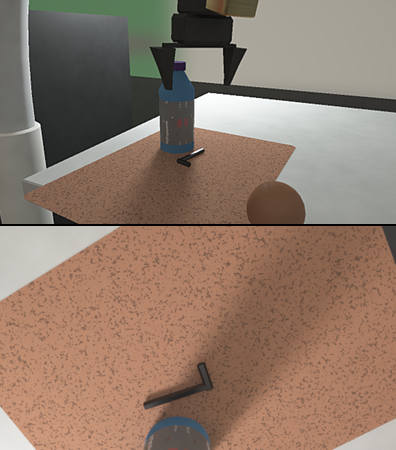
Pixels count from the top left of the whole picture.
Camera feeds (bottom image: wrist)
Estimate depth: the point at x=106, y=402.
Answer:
9.0 inches.
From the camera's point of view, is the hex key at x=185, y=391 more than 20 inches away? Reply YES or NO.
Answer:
NO.
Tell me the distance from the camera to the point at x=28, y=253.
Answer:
7.9 inches.
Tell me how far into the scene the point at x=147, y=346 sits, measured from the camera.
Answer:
8.7 inches.
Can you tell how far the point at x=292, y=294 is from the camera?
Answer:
8.6 inches.
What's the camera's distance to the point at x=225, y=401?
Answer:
9.2 inches.
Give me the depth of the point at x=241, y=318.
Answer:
8.7 inches.
